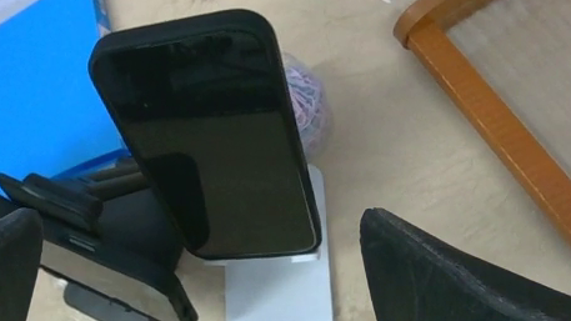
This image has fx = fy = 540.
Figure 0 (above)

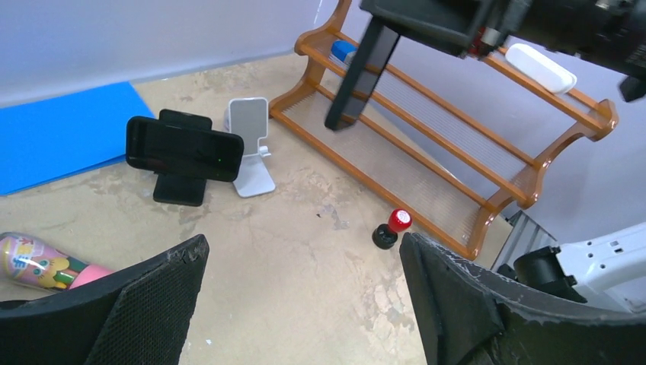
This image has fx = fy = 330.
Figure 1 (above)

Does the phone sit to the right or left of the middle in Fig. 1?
left
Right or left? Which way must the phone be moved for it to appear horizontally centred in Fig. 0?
right
